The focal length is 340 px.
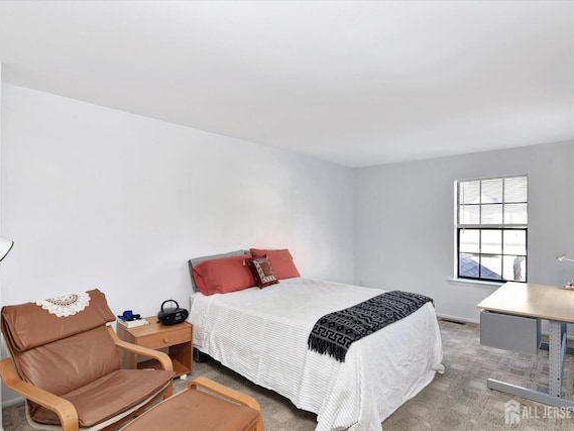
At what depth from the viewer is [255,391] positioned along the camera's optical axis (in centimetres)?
285

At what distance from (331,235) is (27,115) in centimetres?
423

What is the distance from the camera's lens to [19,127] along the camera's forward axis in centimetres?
265

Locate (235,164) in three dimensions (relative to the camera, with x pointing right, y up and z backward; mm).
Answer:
(-637, 636, -4210)

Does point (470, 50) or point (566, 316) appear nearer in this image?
point (470, 50)

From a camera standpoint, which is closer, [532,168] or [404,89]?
[404,89]

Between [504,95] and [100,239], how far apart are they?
3.62 metres

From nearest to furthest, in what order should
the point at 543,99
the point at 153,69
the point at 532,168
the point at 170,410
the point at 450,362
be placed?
the point at 170,410 → the point at 153,69 → the point at 543,99 → the point at 450,362 → the point at 532,168

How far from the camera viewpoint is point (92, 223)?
119 inches

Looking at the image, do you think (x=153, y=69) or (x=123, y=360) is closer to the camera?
(x=153, y=69)

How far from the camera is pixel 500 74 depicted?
2.31 m

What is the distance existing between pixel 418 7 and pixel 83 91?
252 cm

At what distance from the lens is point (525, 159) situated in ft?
14.6

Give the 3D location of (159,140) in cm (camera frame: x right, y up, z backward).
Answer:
(-130, 76, -348)

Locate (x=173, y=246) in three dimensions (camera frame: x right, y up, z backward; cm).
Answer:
(-120, -33, -358)

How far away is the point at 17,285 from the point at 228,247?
2.03m

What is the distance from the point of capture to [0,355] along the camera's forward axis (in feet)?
7.47

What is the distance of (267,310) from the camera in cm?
288

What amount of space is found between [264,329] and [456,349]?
2377mm

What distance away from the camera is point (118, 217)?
3179mm

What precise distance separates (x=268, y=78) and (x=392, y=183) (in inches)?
149

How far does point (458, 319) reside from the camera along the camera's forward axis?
4.89 m

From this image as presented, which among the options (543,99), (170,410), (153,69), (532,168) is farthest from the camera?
(532,168)
